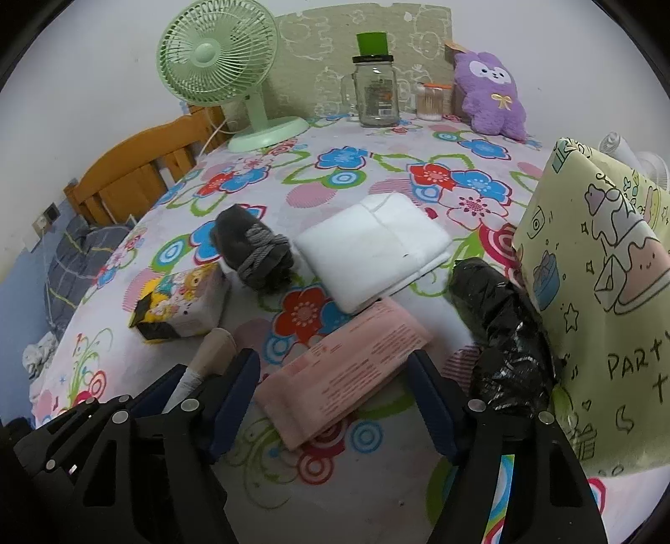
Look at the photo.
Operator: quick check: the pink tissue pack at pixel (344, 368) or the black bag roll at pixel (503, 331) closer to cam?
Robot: The black bag roll
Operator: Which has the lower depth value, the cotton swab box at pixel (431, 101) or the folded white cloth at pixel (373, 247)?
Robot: The folded white cloth
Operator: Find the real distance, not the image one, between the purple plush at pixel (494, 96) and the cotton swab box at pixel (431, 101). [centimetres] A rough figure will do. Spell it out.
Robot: Thirteen centimetres
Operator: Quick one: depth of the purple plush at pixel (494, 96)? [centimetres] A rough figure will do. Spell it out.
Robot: Thirty centimetres
